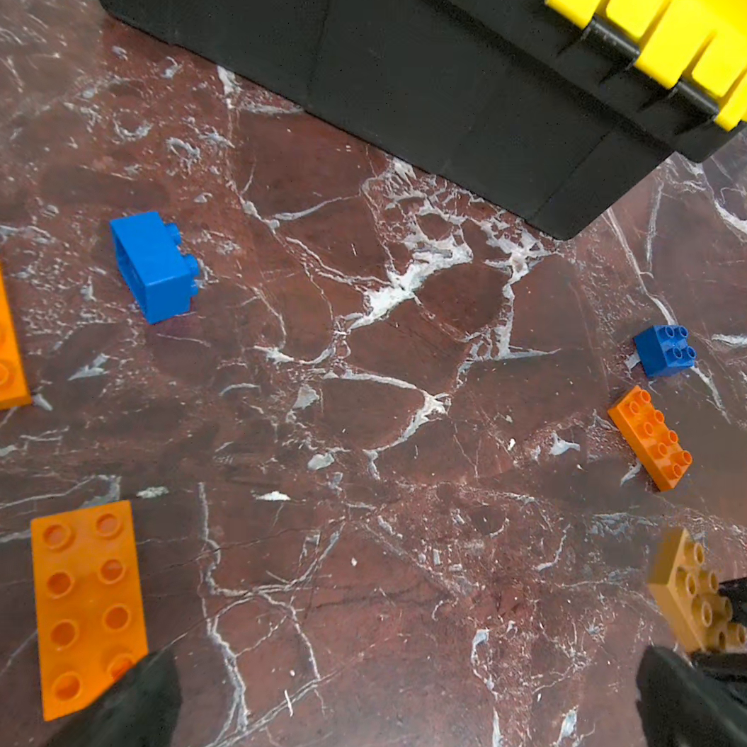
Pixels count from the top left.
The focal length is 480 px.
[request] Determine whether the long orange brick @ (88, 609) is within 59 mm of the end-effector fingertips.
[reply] Nope
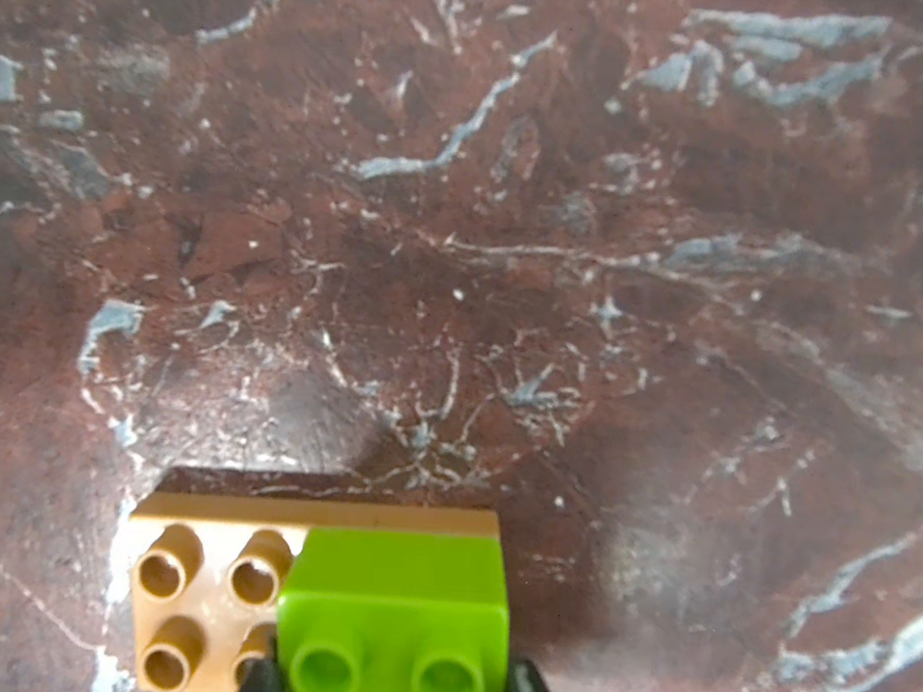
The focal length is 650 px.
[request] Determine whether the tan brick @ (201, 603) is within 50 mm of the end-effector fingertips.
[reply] Yep
